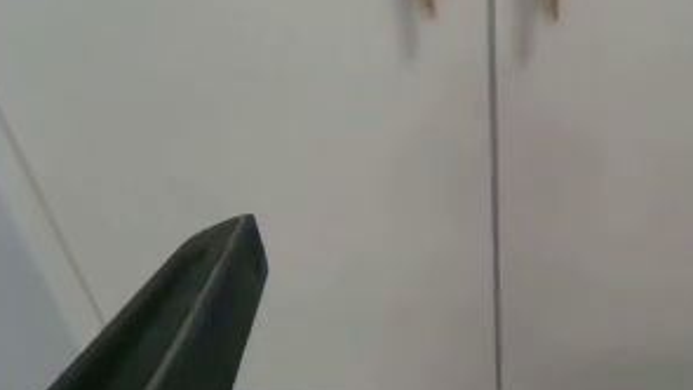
Camera distance of the spot at pixel column 304, row 128 in cm?
about 61.4 cm

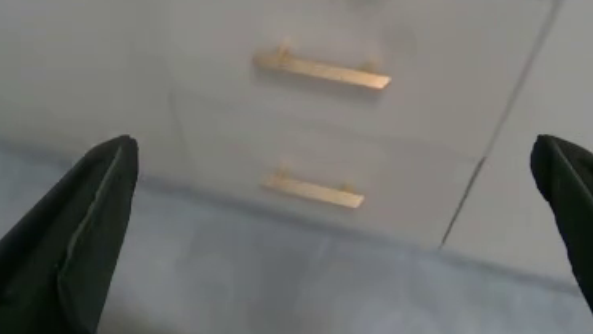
Camera distance of the spot at pixel column 520, row 29 in cm?
about 47.8 cm

